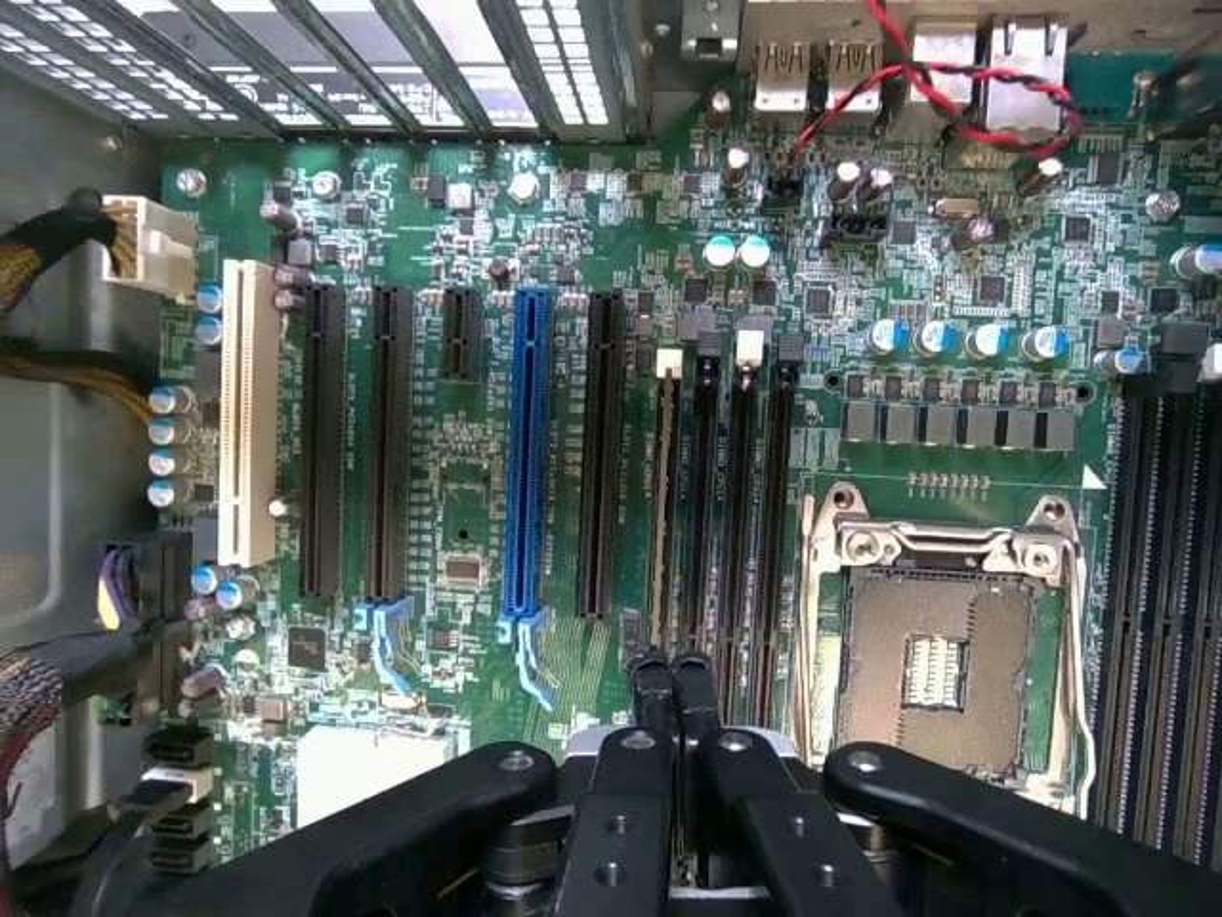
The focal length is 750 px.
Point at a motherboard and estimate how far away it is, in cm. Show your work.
Position in the image: (541, 411)
Endpoints: (156, 484), (1119, 432)
Size in pixels = sqrt((1119 - 156)^2 + (484 - 432)^2) = 964 px
Actual size ≈ 27.1 cm
Distance = focal length * actual size / size in pixels = 750 * 27.1 / 964 = 21.1 cm
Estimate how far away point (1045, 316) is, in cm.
20.1
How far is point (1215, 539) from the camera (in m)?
0.197
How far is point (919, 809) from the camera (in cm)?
9.3
